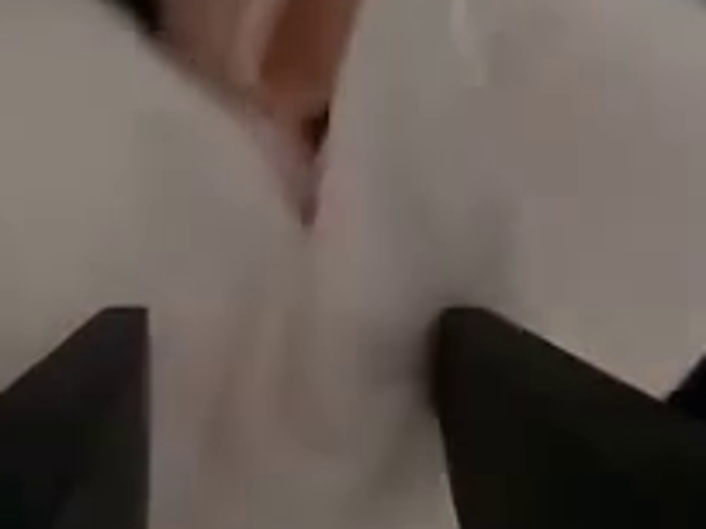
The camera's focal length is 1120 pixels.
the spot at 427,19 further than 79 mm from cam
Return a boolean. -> true
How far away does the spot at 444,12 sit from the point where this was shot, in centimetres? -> 11.2 cm
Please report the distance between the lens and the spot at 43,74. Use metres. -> 0.118 m
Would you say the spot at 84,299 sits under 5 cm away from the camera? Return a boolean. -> false
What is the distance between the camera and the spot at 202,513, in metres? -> 0.125 m
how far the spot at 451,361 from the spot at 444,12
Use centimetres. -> 3.5 cm
